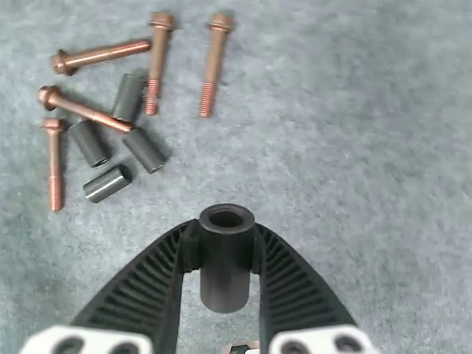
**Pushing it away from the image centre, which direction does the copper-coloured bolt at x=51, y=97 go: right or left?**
left

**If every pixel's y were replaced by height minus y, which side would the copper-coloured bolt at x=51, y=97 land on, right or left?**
left

